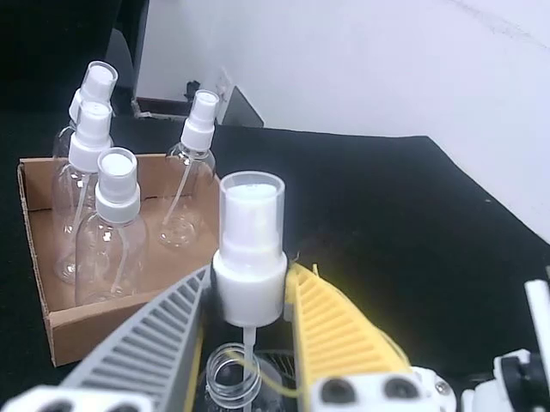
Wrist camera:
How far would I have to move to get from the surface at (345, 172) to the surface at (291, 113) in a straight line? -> 0.657 m
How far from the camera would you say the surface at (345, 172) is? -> 0.574 m
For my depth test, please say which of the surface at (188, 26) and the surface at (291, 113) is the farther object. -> The surface at (188, 26)
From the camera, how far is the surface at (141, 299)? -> 0.255 m
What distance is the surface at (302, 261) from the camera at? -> 0.401 m
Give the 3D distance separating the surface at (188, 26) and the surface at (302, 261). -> 1.501 m
